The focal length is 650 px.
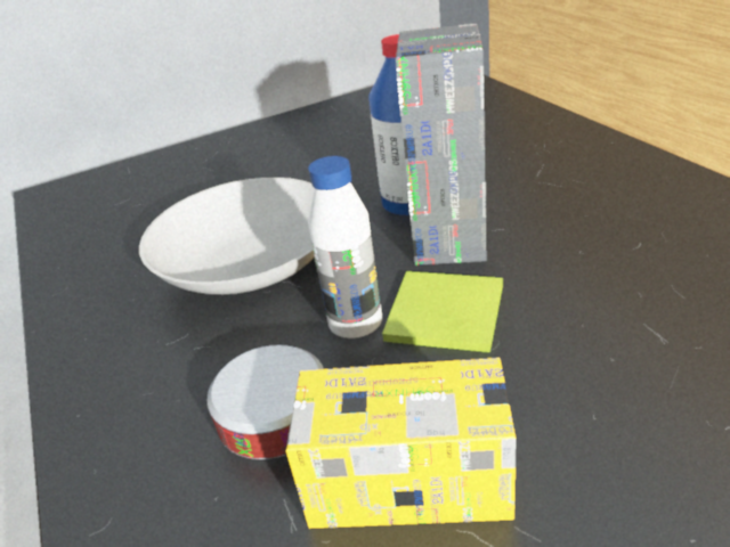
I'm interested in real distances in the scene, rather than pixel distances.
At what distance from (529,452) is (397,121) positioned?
344 mm

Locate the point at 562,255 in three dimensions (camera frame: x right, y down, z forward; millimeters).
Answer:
(182, -16, 598)

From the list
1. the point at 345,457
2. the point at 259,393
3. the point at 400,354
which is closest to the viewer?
the point at 345,457

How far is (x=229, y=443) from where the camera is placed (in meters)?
0.45

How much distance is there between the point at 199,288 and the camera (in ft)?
1.85

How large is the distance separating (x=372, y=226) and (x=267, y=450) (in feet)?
1.00

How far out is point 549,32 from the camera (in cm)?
95.7

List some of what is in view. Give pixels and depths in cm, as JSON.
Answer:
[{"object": "bowl", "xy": [233, 236], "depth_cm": 69.0}, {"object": "box", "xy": [444, 141], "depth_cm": 53.8}, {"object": "bottle", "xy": [342, 250], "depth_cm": 48.9}, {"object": "can", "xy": [258, 399], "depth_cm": 44.7}]

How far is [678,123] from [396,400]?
2.049 ft

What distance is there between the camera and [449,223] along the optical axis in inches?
22.99

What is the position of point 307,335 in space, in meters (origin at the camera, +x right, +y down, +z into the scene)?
(-0.049, 0.053, 0.550)

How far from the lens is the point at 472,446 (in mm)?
350

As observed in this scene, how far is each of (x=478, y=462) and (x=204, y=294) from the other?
1.140 feet

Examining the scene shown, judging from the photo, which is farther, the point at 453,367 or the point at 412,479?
the point at 453,367

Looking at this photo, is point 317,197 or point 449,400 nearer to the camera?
point 449,400

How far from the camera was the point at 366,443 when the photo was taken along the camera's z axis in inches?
13.92

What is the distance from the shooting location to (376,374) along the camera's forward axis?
1.299 feet

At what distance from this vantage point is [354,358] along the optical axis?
52.0 centimetres
